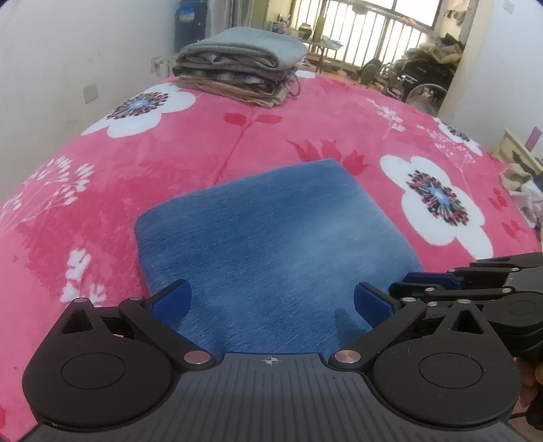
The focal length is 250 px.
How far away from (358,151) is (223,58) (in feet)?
1.072

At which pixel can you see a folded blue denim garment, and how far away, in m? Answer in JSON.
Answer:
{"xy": [272, 231], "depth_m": 0.201}

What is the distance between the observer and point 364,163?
38.3 centimetres

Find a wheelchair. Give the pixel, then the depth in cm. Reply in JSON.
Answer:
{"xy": [424, 78], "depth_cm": 158.6}

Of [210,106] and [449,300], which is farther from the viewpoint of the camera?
[210,106]

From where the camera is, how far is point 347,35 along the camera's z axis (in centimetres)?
243.6

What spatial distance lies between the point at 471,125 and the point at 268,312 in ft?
6.365

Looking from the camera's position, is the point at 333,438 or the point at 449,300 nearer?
the point at 333,438

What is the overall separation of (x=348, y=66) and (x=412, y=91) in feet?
4.385

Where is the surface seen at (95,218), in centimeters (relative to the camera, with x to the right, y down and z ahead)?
(-19.4, -0.7, 23.0)

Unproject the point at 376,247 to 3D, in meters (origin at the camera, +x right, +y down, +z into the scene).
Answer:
(0.097, 0.021, 0.226)

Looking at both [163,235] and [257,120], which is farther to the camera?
[257,120]

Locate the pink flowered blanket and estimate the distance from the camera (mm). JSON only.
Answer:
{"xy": [136, 153], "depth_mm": 310}

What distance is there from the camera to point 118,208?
24.4 cm

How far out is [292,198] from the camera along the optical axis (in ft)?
0.746

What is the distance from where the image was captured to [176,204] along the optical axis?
0.183 metres

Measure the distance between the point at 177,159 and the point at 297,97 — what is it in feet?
1.173

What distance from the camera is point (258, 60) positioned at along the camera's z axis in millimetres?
420

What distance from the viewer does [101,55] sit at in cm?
81.3

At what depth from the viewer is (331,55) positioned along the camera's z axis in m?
2.673
